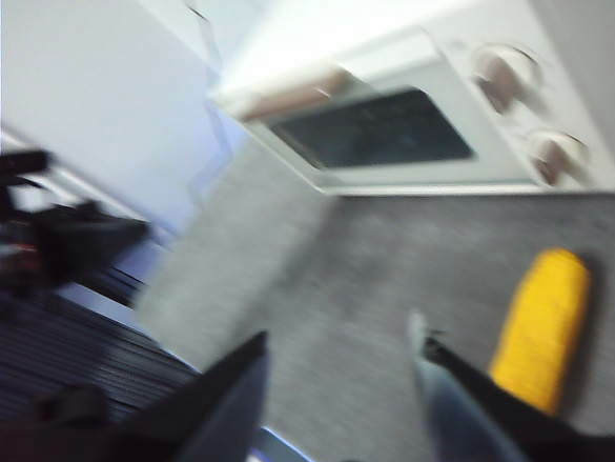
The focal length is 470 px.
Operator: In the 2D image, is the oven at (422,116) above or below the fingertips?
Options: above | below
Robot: above
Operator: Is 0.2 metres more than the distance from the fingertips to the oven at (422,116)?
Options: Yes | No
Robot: No
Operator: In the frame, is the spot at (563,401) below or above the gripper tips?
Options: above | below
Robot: below
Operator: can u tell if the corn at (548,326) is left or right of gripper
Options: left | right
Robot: right
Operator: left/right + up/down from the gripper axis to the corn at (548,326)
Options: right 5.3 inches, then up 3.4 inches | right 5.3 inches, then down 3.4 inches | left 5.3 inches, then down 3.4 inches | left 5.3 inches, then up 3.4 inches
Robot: right 5.3 inches, then down 3.4 inches
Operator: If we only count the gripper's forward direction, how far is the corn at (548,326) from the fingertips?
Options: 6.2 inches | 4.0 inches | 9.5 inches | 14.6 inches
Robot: 6.2 inches
